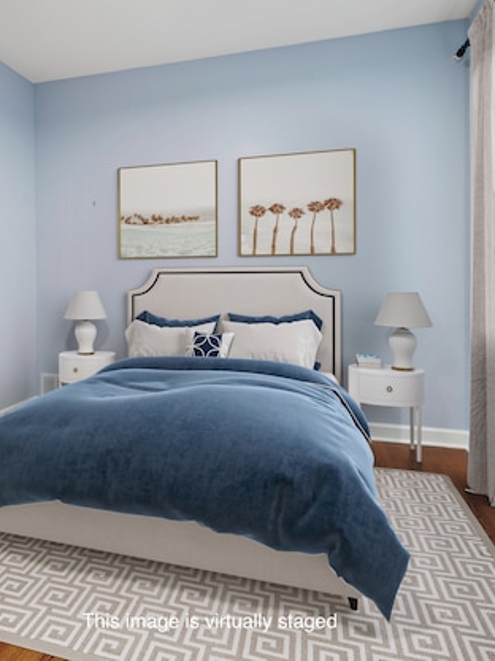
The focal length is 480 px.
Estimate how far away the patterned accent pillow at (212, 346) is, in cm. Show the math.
Endpoints: (191, 345), (231, 345)
True span ≈ 26.2 cm
Span in pixels = 231 - 191 = 40 px
Distance = focal length * true span / span in pixels = 480 * 26.2 / 40 = 314.4 cm
